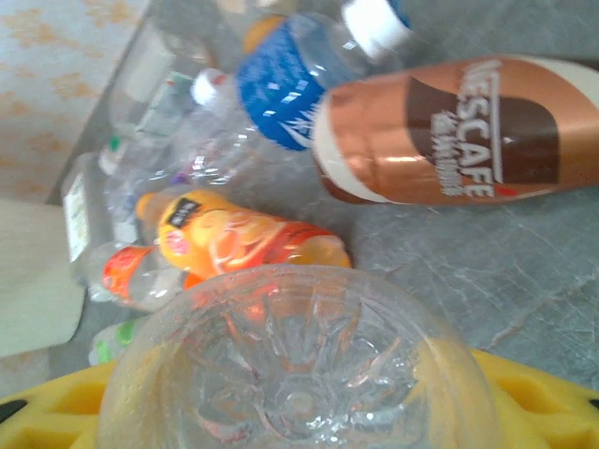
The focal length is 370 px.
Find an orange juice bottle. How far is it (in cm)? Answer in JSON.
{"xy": [211, 238], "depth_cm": 22.0}
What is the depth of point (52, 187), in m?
0.70
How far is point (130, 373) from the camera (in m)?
0.07
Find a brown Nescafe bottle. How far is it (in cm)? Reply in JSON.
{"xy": [500, 128], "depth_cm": 11.8}
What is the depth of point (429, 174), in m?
0.14
